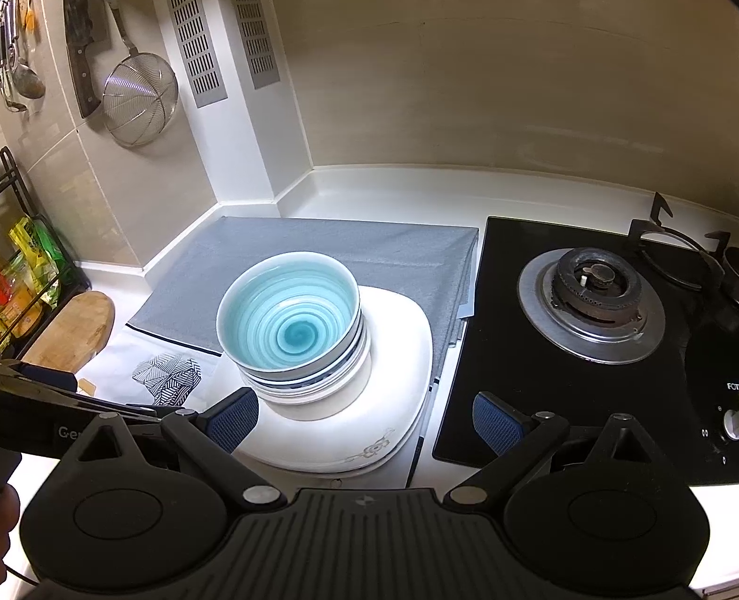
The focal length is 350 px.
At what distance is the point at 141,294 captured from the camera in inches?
22.12

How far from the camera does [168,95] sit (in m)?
0.452

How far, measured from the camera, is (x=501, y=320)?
38.5 cm

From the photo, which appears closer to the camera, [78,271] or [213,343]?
[213,343]

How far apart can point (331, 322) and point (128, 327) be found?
39.0 cm

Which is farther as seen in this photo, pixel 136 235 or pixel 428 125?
pixel 428 125

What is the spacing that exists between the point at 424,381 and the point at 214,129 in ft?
1.963

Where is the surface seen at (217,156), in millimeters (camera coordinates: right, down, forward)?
(-303, -289, 626)

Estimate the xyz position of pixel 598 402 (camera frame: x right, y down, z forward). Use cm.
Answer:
(22.4, 9.8, 28.5)

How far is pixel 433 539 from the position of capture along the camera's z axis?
46 mm

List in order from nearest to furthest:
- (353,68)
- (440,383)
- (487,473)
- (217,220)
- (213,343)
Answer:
(487,473)
(440,383)
(213,343)
(353,68)
(217,220)

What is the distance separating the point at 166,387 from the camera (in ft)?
1.184

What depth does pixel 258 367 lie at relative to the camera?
28.2 cm

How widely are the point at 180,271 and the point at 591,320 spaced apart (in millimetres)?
642

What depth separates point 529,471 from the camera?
0.216 feet

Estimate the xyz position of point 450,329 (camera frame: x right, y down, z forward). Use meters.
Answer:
(0.089, 0.032, 0.383)

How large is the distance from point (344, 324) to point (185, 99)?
0.566 meters

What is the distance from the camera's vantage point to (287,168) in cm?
67.8

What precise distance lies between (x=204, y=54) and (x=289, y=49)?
194 millimetres

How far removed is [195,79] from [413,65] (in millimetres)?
404

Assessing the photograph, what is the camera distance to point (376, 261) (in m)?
0.504

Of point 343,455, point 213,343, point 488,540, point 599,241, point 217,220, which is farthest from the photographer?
point 217,220
